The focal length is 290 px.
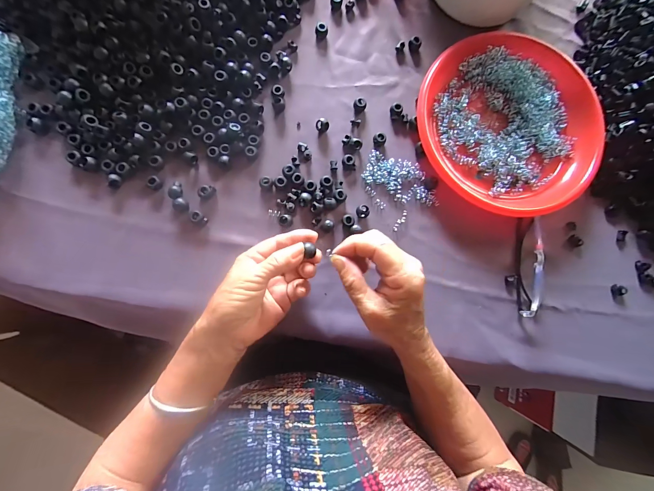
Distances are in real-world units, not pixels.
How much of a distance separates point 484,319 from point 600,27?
1.356 feet

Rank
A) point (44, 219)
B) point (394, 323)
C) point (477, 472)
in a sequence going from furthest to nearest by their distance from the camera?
point (44, 219)
point (477, 472)
point (394, 323)

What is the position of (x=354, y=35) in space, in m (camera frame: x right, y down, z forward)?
(0.035, -0.261, 0.363)

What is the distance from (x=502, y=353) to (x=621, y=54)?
0.398m

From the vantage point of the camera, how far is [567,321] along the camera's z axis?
0.368 metres

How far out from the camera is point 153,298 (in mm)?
308

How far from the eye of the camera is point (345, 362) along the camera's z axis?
1.339 feet

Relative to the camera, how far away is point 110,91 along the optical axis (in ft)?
0.994

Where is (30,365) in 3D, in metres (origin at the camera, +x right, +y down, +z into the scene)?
(-0.573, 0.231, 0.565)

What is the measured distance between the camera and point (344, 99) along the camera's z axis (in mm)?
356

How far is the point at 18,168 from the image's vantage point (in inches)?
12.16

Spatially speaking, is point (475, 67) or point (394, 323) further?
point (475, 67)

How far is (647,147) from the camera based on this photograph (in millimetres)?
350

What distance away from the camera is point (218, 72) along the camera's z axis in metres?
0.318

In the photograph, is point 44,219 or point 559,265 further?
point 559,265

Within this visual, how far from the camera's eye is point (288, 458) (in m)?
0.236

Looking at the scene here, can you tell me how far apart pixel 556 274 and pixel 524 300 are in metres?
0.057

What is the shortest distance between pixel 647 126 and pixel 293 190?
42.7 centimetres

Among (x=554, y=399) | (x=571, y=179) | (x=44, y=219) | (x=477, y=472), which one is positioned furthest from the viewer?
(x=554, y=399)

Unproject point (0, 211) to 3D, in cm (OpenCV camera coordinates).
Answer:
(-34.0, -3.5, 30.5)

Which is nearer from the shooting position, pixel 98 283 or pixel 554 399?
pixel 98 283

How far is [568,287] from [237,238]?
0.413 m

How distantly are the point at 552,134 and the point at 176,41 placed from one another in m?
0.449
